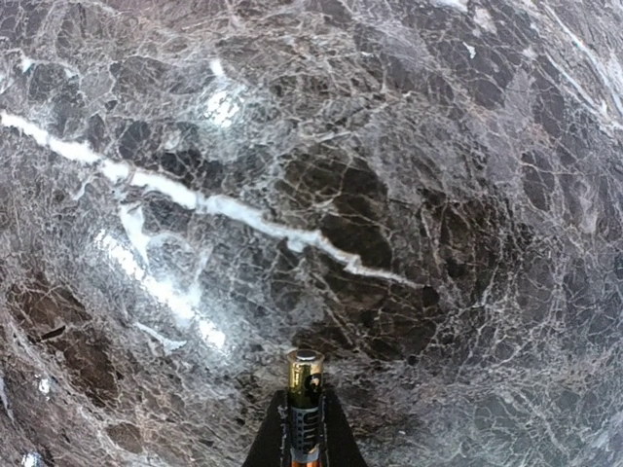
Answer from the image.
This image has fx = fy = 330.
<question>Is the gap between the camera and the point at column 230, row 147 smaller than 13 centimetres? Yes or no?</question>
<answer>Yes</answer>
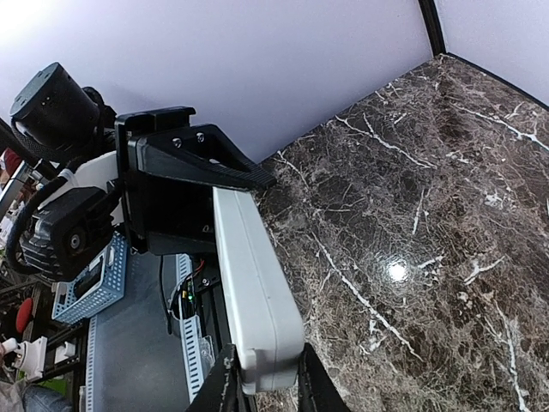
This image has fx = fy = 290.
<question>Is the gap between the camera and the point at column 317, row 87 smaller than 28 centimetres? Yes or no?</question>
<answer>No</answer>
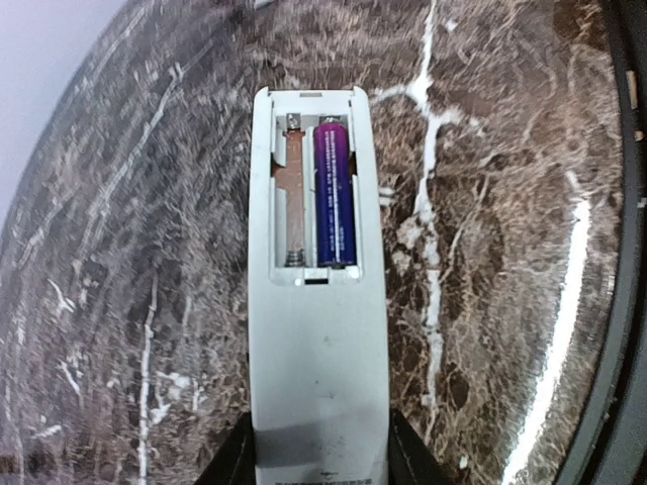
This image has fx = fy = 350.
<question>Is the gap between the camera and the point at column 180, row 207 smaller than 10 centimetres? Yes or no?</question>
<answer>No</answer>
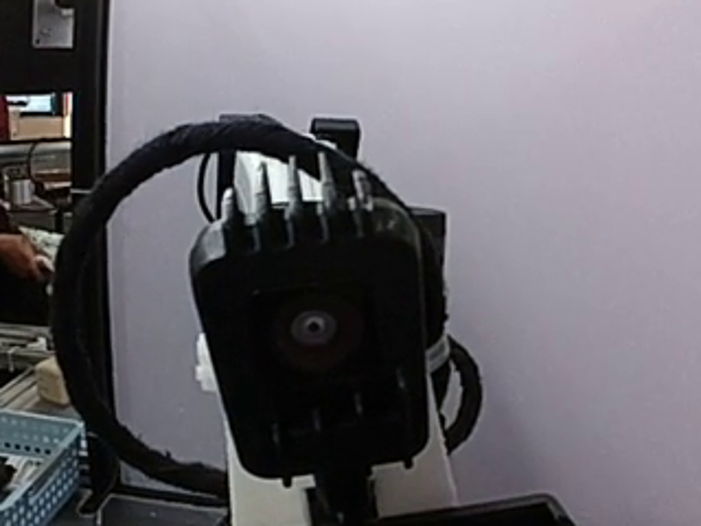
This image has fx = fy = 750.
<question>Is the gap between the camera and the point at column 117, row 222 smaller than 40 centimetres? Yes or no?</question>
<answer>No</answer>
